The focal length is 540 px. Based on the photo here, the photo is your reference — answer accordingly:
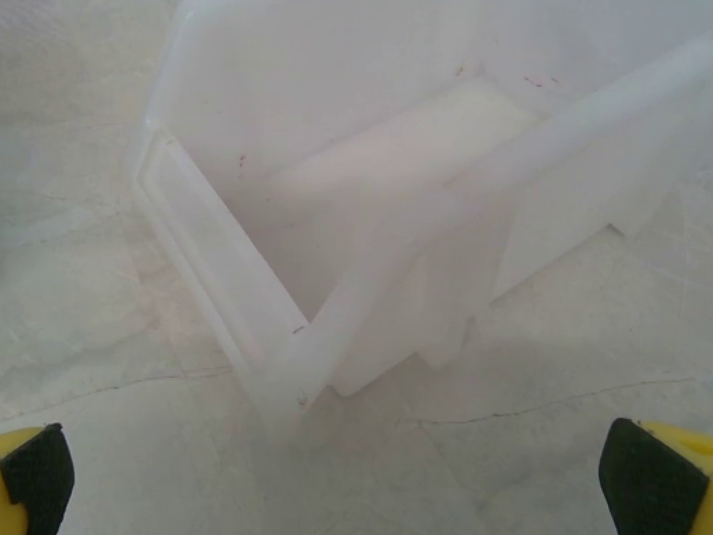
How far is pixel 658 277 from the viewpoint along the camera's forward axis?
7.62 inches

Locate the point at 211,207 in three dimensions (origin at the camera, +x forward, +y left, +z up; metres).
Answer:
(0.155, 0.042, 0.018)

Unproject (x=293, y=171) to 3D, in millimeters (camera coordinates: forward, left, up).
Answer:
(230, 27, 41)

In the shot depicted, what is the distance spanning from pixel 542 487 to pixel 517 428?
17 mm

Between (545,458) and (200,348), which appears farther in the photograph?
(200,348)

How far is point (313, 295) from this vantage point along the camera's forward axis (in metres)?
0.193

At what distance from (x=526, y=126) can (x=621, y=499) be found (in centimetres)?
18.5

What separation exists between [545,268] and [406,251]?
9.7 centimetres

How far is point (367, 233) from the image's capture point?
0.209 metres

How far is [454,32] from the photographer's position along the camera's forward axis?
0.235m

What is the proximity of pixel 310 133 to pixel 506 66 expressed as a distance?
9.6cm

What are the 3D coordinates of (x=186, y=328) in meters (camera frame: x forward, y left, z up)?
(0.186, 0.059, -0.021)

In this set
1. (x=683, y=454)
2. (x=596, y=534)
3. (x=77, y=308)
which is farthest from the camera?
(x=77, y=308)

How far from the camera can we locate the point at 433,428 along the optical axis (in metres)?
0.164

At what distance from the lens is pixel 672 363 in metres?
0.175

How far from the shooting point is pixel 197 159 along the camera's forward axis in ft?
0.645

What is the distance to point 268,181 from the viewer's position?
0.742 feet

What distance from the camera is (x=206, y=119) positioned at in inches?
7.44

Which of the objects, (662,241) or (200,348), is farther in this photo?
(662,241)

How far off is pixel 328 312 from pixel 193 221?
0.059m

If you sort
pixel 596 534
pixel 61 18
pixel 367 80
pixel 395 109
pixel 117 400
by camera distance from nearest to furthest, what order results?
pixel 596 534
pixel 117 400
pixel 367 80
pixel 395 109
pixel 61 18

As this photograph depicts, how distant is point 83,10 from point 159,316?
247mm
